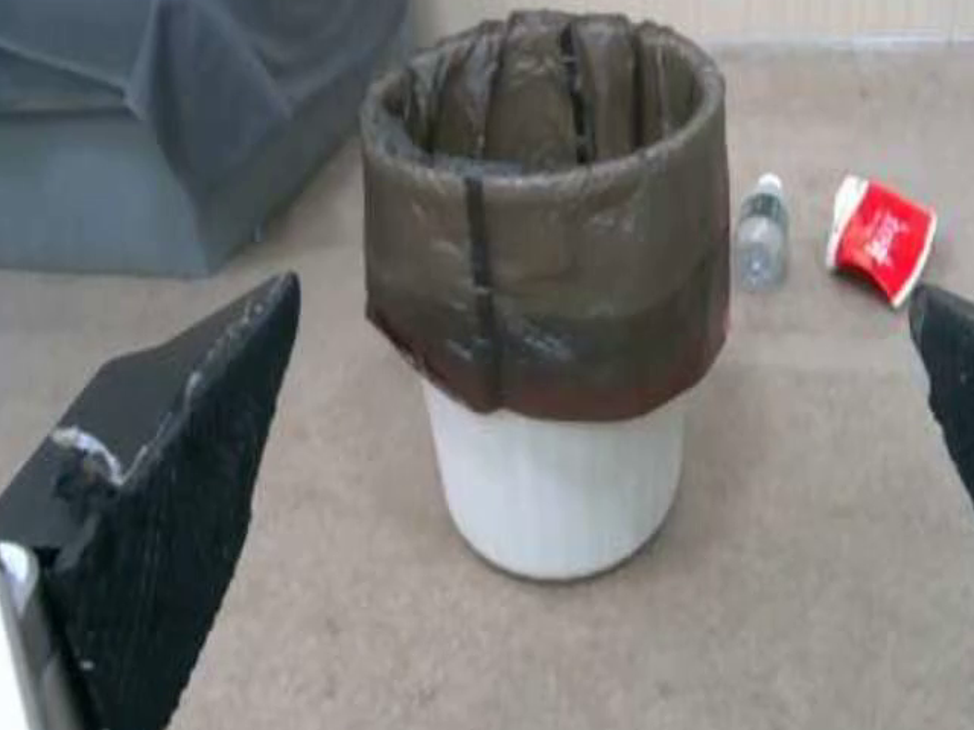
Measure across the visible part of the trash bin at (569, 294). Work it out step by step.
True size: about 23.5 cm
Endpoints: (366, 300), (727, 291)
Apparent size = sqrt((727 - 366)^2 + (300 - 291)^2) = 361 px
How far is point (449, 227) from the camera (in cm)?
41.9
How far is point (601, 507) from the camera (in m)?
0.512
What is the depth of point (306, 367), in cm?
77.6
